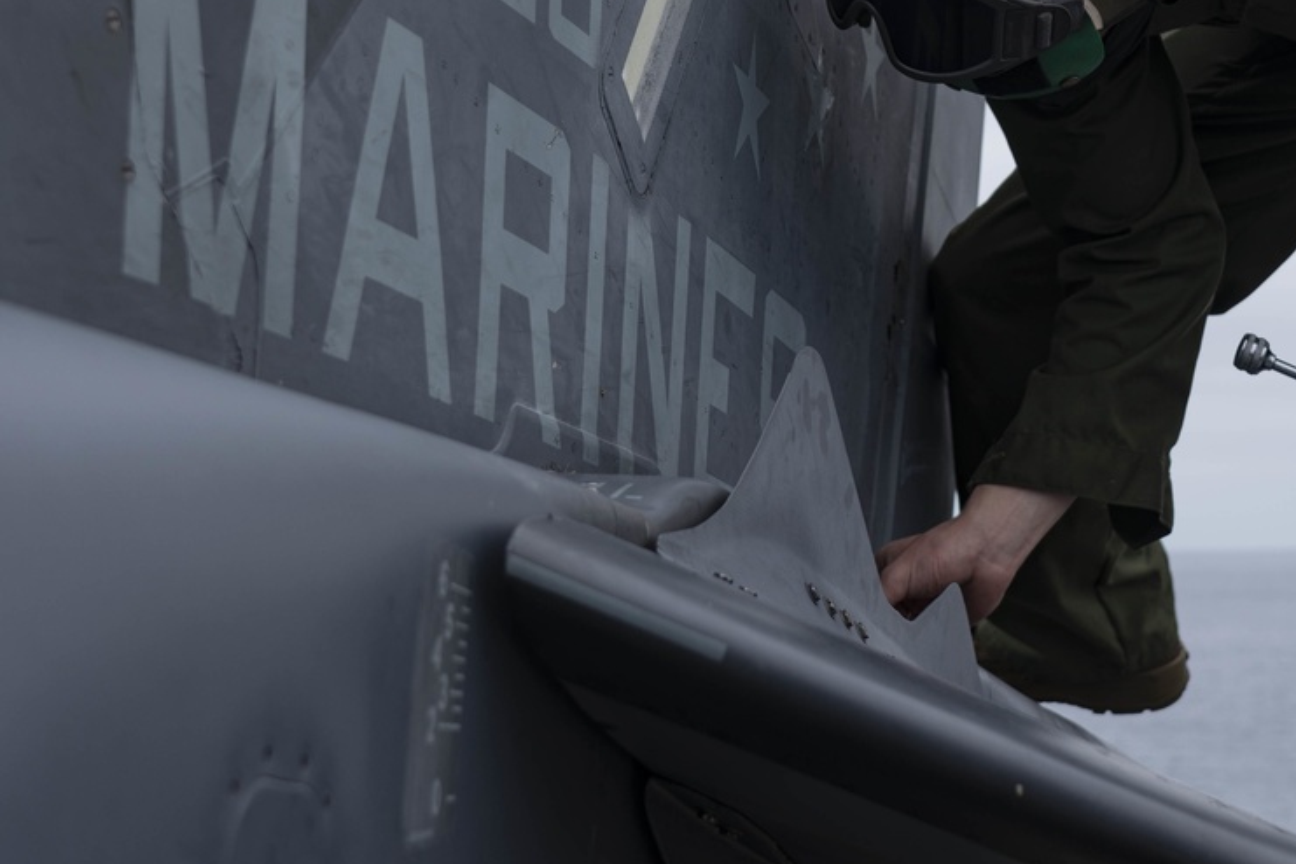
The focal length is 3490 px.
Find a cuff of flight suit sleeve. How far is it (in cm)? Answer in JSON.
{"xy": [1083, 476], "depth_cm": 280.0}
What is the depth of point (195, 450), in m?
1.809
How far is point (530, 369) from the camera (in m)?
2.205
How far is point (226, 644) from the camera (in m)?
1.789
